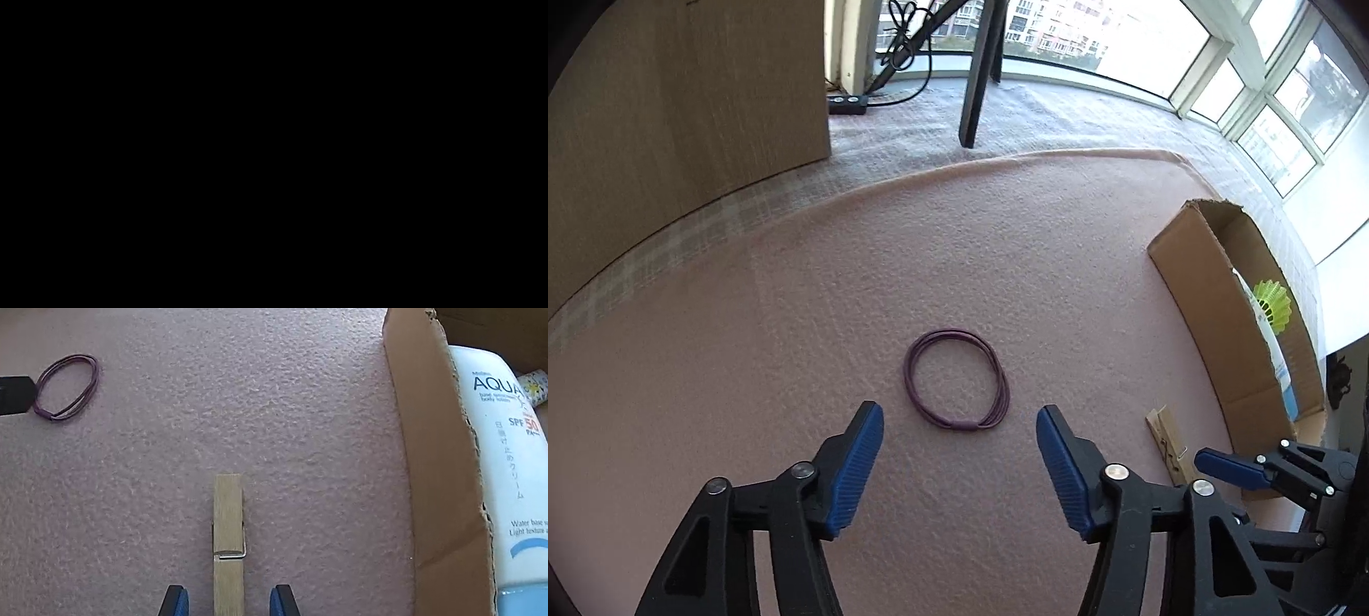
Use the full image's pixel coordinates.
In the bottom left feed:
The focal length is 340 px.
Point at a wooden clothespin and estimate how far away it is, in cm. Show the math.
Pixel: (229, 548)
Opposite edges: (212, 547), (246, 547)
Span in pixels = 246 − 212 = 34 px
Physical span ≈ 1.4 cm
Depth = focal length × physical span ÷ span in pixels = 340 × 1.4 ÷ 34 = 14.0 cm
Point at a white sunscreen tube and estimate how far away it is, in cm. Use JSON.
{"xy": [516, 485], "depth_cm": 8.5}
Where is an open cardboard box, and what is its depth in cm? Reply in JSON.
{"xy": [418, 436], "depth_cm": 13.4}
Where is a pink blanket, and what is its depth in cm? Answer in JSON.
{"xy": [226, 359], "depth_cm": 18.1}
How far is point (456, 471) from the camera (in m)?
0.096
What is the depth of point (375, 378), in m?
0.169
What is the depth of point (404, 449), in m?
0.153
